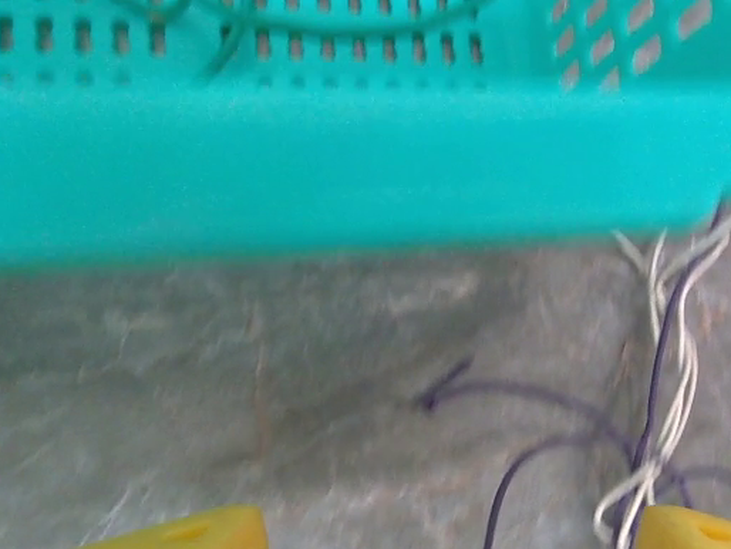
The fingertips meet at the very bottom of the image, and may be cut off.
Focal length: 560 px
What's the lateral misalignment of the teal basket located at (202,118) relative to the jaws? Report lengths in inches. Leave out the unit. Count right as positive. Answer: -0.9
